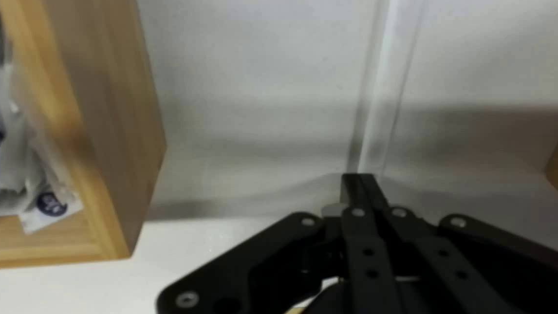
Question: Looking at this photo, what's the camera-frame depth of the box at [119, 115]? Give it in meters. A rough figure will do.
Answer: 0.10 m

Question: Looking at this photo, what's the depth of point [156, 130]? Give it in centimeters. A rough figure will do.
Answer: 14 cm

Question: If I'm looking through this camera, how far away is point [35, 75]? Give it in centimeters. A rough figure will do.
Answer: 7 cm

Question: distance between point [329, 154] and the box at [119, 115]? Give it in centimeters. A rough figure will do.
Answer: 9 cm

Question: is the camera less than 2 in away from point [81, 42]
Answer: no

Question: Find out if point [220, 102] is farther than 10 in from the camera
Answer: no

